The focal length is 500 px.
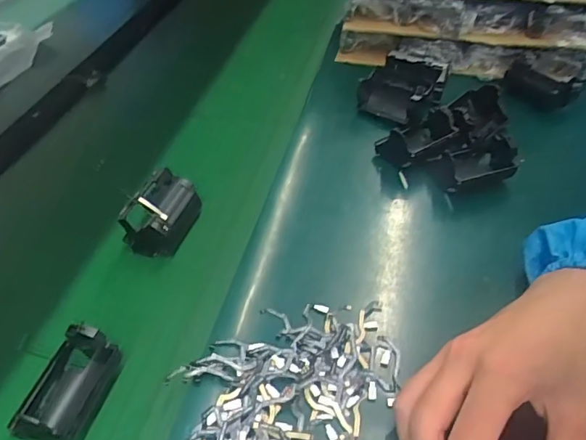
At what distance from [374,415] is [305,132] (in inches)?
12.46

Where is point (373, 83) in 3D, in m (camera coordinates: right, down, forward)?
(0.091, -0.154, 0.563)

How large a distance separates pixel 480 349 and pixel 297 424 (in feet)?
0.407

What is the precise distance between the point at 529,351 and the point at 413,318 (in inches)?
4.59

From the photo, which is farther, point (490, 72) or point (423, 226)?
point (490, 72)

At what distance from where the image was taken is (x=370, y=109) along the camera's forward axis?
561mm

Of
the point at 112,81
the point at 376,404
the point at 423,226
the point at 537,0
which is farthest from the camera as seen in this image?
the point at 112,81

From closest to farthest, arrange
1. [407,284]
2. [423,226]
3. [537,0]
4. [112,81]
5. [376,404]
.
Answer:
[376,404], [407,284], [423,226], [537,0], [112,81]

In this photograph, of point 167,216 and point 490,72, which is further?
point 490,72

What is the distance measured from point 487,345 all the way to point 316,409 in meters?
0.117

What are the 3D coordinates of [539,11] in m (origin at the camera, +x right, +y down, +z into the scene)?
(0.286, -0.242, 0.575)

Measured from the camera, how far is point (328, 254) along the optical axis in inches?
16.48

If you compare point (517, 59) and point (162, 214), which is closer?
point (162, 214)

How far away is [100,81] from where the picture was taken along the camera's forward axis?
627mm

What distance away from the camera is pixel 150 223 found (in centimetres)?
41.2

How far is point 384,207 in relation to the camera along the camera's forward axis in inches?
18.20

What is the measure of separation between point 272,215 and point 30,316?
0.271 metres

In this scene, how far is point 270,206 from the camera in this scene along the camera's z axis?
455mm

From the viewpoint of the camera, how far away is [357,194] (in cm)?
48.0

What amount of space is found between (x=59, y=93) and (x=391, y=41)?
42.1 centimetres

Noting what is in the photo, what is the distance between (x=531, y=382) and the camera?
0.829 ft

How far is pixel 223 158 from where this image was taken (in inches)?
22.15

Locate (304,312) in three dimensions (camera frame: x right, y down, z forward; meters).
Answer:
(0.009, 0.070, 0.376)
